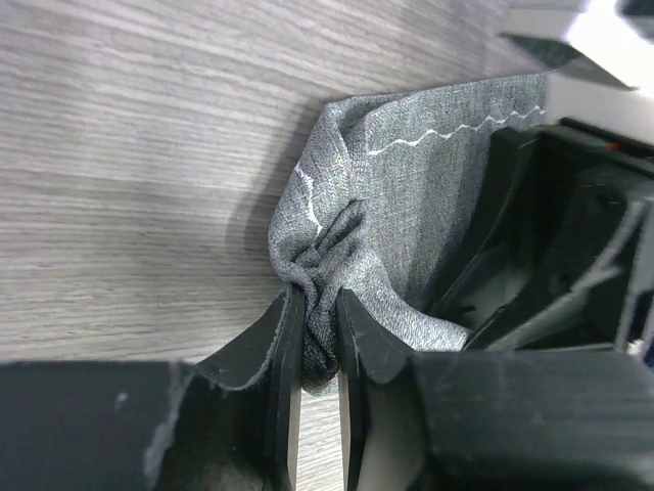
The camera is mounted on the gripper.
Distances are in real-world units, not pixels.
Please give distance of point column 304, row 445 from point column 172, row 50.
The distance is about 6.8 inches.
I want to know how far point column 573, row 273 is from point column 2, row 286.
About 7.4 inches.
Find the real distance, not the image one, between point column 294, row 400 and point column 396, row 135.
Around 4.9 inches.
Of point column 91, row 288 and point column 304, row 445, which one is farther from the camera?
That's point column 304, row 445.
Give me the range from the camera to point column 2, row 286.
I'd say 4.5 inches.
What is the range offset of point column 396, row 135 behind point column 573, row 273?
By about 1.2 inches.
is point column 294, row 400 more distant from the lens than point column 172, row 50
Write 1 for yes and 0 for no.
0
